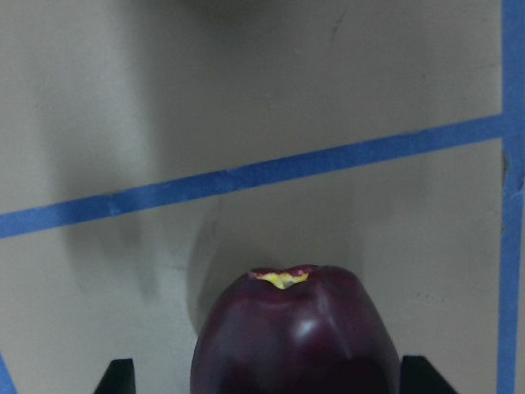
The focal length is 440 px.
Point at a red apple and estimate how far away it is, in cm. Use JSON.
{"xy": [296, 358], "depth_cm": 14.8}
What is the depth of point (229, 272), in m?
0.190
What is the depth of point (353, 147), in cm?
17.8
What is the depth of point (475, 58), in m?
0.171
